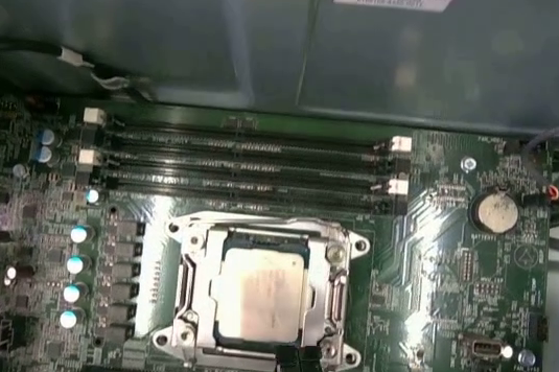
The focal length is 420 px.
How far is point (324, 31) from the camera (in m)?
0.129
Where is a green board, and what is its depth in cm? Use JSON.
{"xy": [442, 294], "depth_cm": 20.7}
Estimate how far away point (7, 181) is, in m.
0.210
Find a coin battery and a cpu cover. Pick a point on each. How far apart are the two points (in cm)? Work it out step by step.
Coin battery: pixel (495, 211), depth ≈ 20.4 cm
Cpu cover: pixel (259, 229), depth ≈ 20.4 cm
Difference across the image ≈ 11.7 cm
Depth difference = 20.4 − 20.4 = 0.0 cm
Total distance = √(difference across the image² + depth difference²) = √(11.7² + 0.0²) = 11.7 cm
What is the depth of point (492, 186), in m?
0.210
